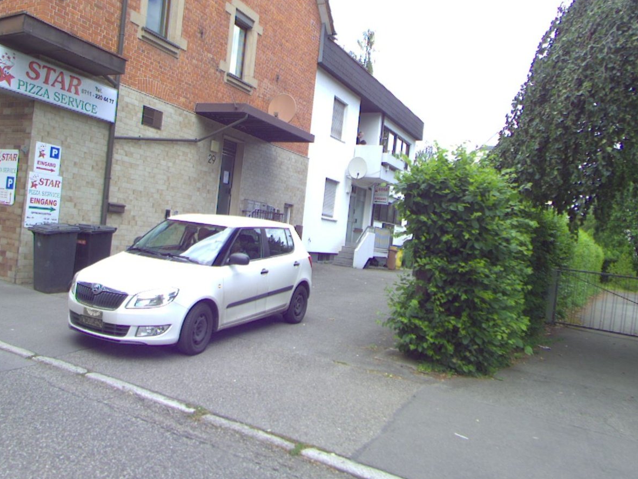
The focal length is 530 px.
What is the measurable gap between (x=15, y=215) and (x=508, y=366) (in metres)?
7.82

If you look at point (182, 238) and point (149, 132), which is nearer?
point (182, 238)

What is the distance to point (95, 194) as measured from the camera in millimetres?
9695

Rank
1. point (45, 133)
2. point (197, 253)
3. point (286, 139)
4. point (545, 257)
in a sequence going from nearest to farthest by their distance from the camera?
point (197, 253) → point (45, 133) → point (545, 257) → point (286, 139)

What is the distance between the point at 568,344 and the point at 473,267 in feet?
14.9

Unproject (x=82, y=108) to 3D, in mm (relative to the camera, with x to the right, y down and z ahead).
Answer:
(-4172, -2234, 9062)

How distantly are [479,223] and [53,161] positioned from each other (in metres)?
7.00

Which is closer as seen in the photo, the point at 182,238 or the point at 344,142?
the point at 182,238

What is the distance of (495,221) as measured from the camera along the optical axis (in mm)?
6144

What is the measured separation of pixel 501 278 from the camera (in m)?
6.54

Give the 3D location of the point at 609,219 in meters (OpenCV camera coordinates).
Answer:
(5.55, -0.38, 10.85)

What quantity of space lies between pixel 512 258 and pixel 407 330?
5.11ft

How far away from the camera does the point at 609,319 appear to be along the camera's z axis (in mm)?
15023

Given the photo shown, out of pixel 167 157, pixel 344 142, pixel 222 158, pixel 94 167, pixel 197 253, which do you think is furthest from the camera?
pixel 344 142

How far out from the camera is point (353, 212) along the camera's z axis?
2253 cm

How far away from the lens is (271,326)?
7624 mm

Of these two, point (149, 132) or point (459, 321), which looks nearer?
point (459, 321)

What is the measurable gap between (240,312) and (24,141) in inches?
196

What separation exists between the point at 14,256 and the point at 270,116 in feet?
21.2

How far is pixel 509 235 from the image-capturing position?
5.92 metres

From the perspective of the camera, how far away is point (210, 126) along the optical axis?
1262 centimetres

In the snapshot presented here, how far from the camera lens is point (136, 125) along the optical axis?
10.5 metres

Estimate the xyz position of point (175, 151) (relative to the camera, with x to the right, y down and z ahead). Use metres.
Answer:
(-3.20, -1.88, 11.61)
